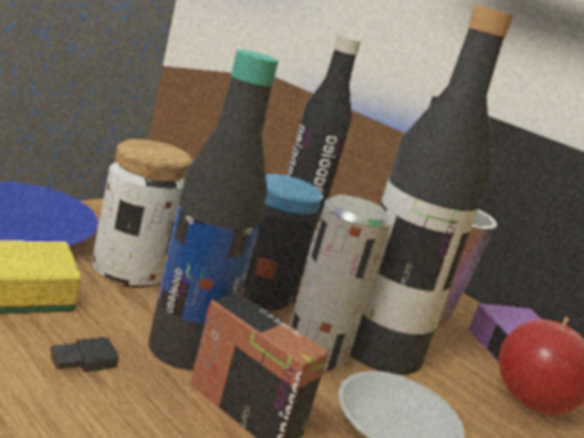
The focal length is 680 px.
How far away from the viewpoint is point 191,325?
0.49 meters

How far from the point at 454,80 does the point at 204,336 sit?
267mm

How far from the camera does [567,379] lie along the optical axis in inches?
21.17

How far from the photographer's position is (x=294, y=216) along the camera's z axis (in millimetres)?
583

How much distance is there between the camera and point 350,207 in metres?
0.51

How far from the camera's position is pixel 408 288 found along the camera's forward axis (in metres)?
0.54

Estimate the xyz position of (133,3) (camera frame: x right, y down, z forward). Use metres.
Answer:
(-0.252, -0.341, 1.053)

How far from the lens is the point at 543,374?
541 millimetres

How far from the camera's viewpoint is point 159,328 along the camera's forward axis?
0.50 meters

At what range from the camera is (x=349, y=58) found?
79.3cm

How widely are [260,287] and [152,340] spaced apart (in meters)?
0.12

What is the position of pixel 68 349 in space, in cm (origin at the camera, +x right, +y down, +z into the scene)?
(-15.4, 8.9, 47.5)

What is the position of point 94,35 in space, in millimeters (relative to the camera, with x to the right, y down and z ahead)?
(-307, -283, 1031)

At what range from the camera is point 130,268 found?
57.9 centimetres
